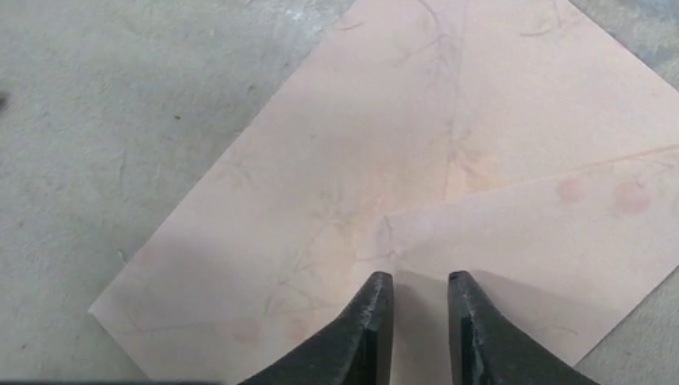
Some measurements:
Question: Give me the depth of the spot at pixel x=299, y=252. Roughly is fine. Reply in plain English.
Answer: It's 0.16 m away.

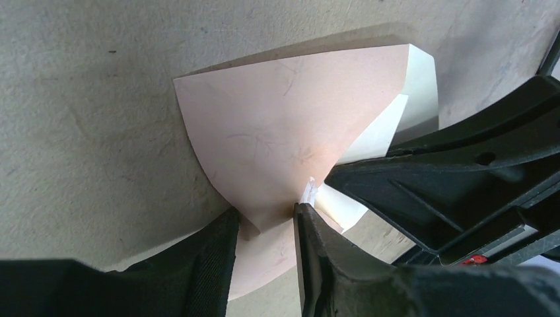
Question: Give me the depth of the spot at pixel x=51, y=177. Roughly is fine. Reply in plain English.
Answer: It's 0.09 m away.

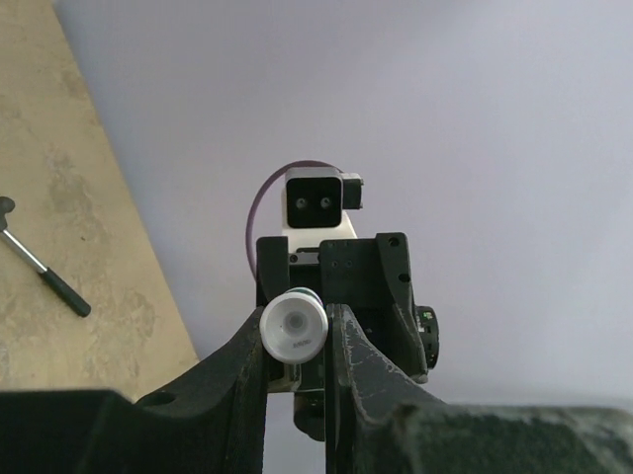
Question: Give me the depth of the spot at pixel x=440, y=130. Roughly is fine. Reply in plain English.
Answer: It's 0.69 m away.

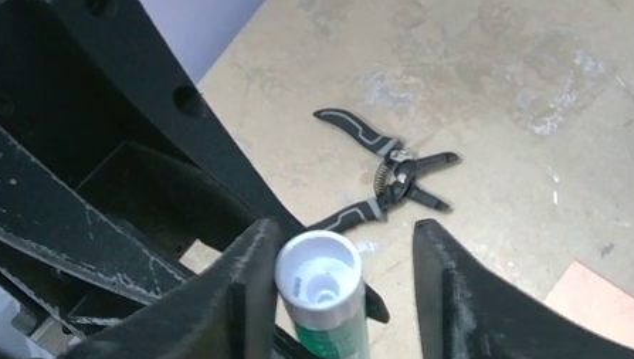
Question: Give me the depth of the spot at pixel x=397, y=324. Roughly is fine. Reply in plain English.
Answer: It's 0.48 m away.

